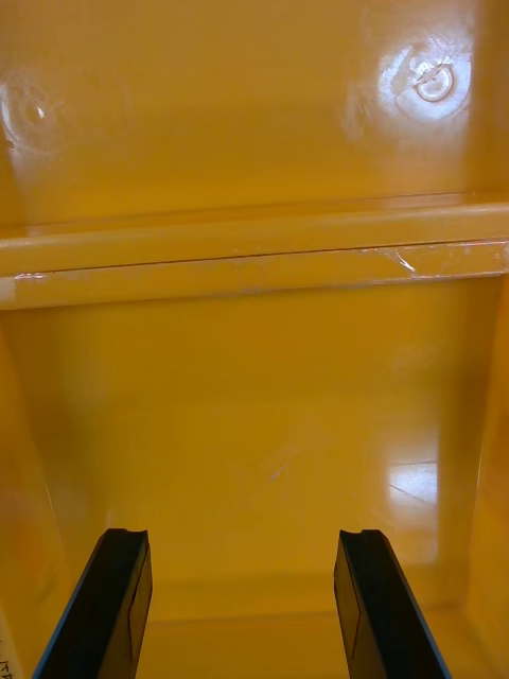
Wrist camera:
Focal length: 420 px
Query: Between the point at (334, 266) and the point at (432, 608), which is further from where the shot was taken?
Result: The point at (432, 608)
Query: Is the orange-looking bin seen at (256, 256) farther from the camera than the point at (306, 433)? Return a boolean.
Result: False
Query: Which is closer: the point at (113, 242), the point at (463, 67)?
Result: The point at (113, 242)
Query: the camera and the point at (156, 337) more than 46 cm apart? Return a boolean.
Result: False
